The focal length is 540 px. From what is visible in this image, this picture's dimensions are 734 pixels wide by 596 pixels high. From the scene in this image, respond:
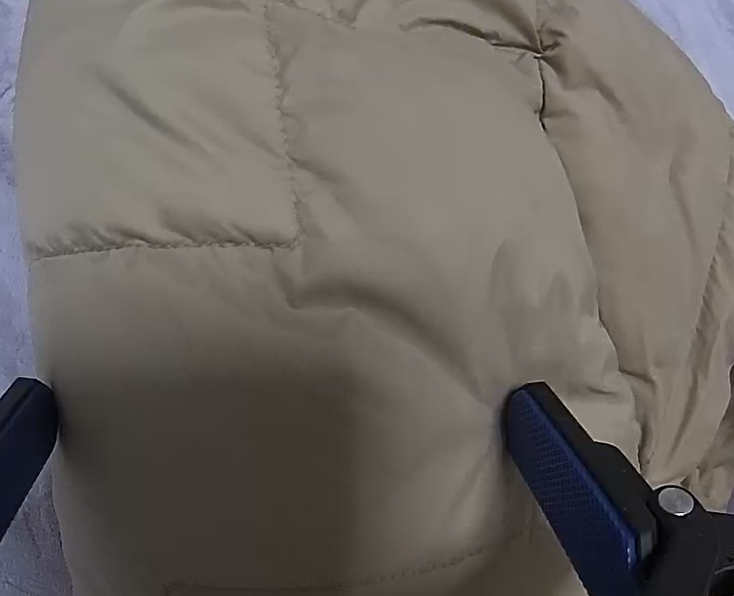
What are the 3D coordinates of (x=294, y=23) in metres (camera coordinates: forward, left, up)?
(0.114, 0.015, 0.063)

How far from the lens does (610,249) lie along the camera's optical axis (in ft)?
0.50

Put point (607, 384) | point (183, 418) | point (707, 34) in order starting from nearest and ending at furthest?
1. point (183, 418)
2. point (607, 384)
3. point (707, 34)

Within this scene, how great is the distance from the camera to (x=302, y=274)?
0.10m

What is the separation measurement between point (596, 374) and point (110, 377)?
12.0 centimetres

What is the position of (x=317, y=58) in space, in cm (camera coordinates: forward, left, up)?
(11.4, 1.0, 5.4)

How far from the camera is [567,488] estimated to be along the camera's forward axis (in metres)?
0.09

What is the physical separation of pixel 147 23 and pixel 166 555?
0.381ft

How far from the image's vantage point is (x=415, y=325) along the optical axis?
4.32 inches

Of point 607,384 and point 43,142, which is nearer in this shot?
point 43,142

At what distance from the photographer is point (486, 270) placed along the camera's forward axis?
11.6 centimetres

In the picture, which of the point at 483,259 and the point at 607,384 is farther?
the point at 607,384

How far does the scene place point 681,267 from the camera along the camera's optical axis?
0.16m

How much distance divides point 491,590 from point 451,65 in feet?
0.44

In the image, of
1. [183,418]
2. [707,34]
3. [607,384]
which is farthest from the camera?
[707,34]

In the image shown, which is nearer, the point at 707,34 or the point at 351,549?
the point at 351,549

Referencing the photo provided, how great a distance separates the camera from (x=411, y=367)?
11.0cm

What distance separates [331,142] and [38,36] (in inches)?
3.28

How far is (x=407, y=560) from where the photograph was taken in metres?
0.11

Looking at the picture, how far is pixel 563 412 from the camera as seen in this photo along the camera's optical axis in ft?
0.35

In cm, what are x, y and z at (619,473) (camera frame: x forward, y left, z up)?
(8.4, -4.4, -3.1)

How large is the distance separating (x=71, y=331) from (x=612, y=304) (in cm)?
14.4

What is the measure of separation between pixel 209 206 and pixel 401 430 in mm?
59
